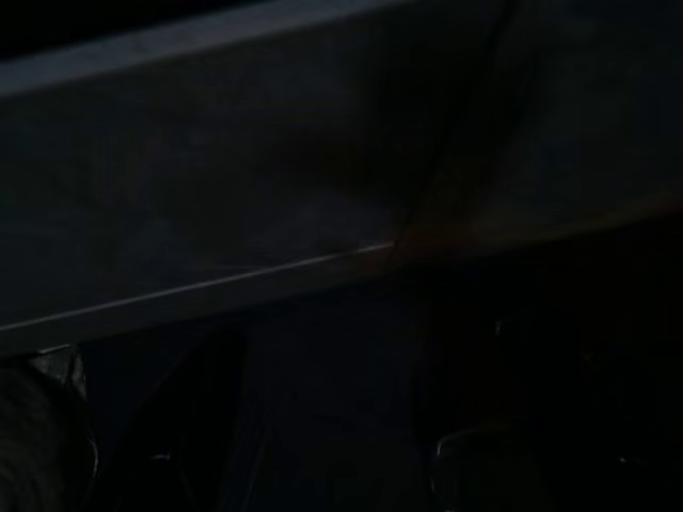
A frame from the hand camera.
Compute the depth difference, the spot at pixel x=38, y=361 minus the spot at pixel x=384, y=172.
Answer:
50.9 cm.
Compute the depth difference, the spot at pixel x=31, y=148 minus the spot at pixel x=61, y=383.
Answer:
-56.5 cm.
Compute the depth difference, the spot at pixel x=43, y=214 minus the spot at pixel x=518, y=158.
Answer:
-4.6 cm.
